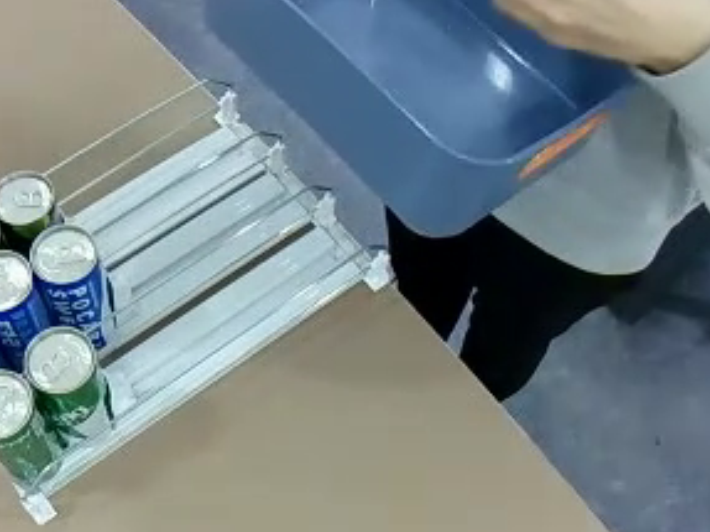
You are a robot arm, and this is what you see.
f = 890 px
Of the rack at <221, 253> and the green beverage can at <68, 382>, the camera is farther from the rack.
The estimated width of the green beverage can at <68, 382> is 5.0 centimetres.
